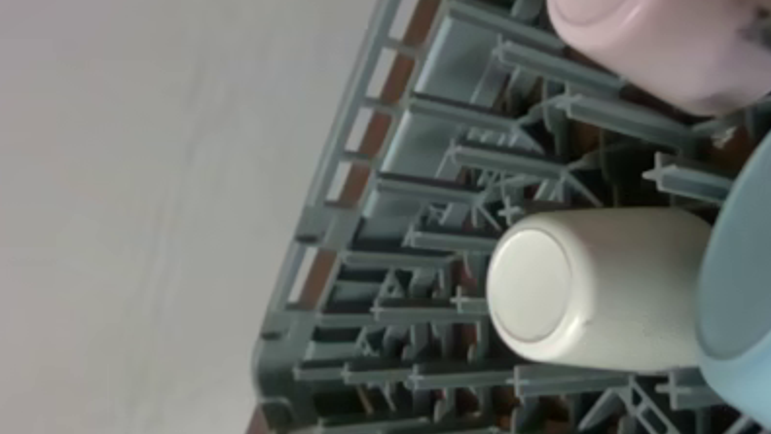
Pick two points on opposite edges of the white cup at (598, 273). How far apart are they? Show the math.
Physical span ≈ 6.0 cm
Edges: (598, 211), (598, 366)
Apparent span = 366 - 211 = 155 px
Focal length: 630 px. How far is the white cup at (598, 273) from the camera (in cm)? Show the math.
Depth = focal length · physical span / apparent span = 630 · 6.0 / 155 = 24.4 cm
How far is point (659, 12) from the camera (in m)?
0.209
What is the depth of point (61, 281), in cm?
54.4
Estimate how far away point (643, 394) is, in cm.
30.7
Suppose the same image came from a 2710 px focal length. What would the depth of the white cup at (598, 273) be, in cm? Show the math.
Depth = focal length · physical span / apparent span = 2710 · 6.0 / 155 = 104.9 cm
